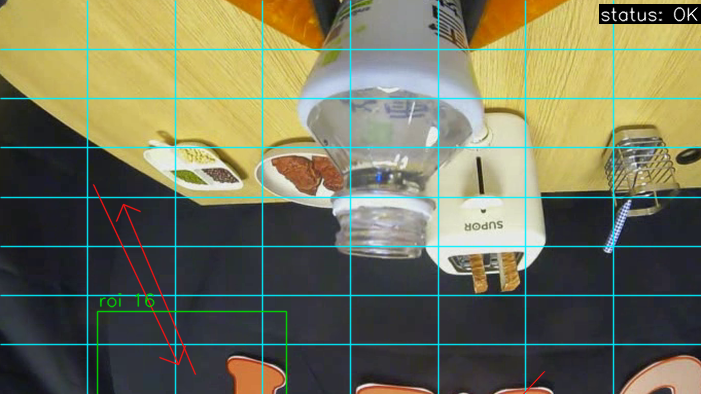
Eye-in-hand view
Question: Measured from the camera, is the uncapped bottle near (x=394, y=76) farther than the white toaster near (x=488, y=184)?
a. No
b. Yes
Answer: a.

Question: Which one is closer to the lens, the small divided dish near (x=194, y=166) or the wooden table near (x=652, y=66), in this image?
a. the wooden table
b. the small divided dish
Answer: a.

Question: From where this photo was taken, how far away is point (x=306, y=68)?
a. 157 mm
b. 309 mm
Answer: b.

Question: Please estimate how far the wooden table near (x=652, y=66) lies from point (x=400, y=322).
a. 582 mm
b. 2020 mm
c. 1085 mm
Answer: a.

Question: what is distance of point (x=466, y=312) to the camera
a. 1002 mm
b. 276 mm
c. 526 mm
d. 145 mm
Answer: c.

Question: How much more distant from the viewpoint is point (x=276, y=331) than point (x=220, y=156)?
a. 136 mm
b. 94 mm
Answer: a.

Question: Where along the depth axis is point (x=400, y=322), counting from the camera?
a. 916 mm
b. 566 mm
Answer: b.

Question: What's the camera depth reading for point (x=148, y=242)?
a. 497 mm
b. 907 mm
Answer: b.

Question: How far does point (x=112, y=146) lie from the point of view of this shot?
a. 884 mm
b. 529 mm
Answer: b.

